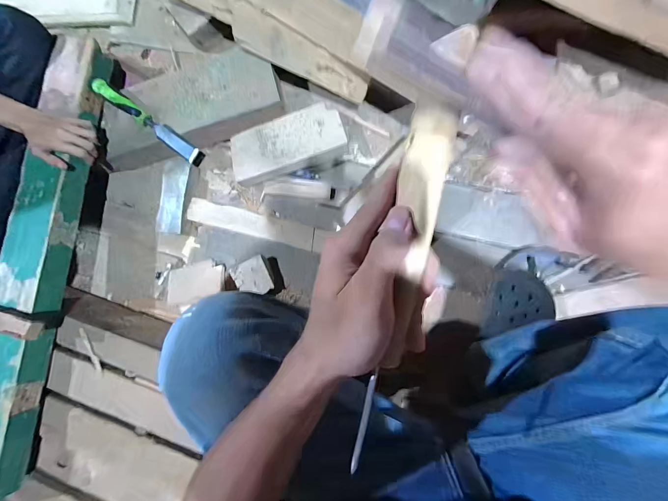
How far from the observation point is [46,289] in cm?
60.4

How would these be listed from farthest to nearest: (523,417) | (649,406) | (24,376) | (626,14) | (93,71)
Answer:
(93,71)
(24,376)
(626,14)
(523,417)
(649,406)

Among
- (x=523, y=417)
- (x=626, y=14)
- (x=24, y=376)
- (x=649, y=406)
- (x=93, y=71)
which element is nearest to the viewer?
(x=649, y=406)

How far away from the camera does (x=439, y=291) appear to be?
64.5 centimetres

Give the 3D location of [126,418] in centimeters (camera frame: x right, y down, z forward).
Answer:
(-42.2, 34.2, 63.2)

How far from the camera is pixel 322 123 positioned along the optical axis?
2.124ft

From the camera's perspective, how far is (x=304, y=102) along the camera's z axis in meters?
0.698

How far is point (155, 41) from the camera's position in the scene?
2.526 ft

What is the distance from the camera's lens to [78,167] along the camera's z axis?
0.630 metres

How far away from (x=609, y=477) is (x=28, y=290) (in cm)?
88.8

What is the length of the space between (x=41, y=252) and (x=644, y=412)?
2.975ft

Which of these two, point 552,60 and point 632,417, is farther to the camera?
point 552,60

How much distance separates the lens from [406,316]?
18.1 cm

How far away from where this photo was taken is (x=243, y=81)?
0.653 meters

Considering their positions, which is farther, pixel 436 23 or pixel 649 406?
pixel 436 23

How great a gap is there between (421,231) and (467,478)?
33.8 cm

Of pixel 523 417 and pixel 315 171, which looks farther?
pixel 315 171

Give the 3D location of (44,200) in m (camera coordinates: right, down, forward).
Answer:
(-0.579, -0.100, 0.619)

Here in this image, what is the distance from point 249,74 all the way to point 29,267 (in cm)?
57.8

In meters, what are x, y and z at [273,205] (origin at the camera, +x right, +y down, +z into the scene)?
(-0.137, -0.102, 0.704)

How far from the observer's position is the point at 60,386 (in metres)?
0.636

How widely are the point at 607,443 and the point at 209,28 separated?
3.110ft

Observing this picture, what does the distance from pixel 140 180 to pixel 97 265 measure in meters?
0.233
